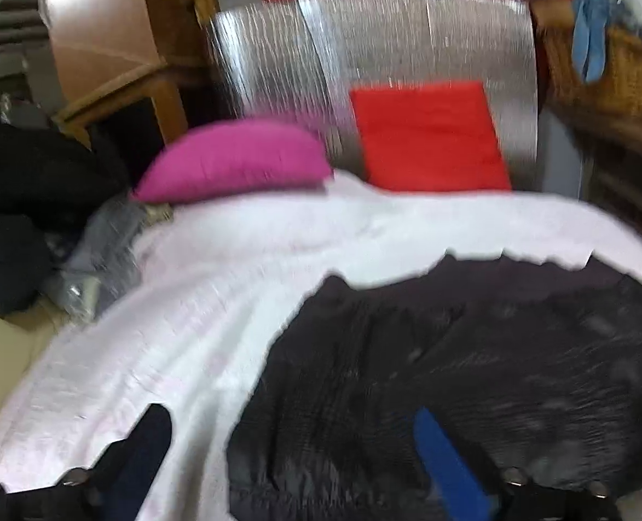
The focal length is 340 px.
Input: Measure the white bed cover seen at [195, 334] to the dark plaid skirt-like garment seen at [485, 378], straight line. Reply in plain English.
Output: The white bed cover seen at [195, 334] and the dark plaid skirt-like garment seen at [485, 378] sit about 346mm from each other.
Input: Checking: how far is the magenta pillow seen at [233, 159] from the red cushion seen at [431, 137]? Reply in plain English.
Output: A string stretched from the magenta pillow seen at [233, 159] to the red cushion seen at [431, 137] would measure 525mm.
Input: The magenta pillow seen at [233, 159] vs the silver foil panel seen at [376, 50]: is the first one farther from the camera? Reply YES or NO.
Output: NO
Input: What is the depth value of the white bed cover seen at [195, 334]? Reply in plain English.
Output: The estimated depth of the white bed cover seen at [195, 334] from the camera is 408mm.
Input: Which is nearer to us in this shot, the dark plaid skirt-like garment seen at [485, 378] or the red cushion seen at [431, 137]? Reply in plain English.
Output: Of the two, the dark plaid skirt-like garment seen at [485, 378] and the red cushion seen at [431, 137], the one nearest the camera is the dark plaid skirt-like garment.
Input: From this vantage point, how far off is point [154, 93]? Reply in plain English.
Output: The distance from the camera to point [154, 93] comes out to 760mm.
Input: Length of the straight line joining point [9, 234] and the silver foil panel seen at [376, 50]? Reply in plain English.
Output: The 3D distance between point [9, 234] and the silver foil panel seen at [376, 50] comes to 1012mm.
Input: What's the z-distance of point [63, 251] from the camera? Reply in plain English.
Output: Relative to the camera, point [63, 251] sits at a depth of 502mm.
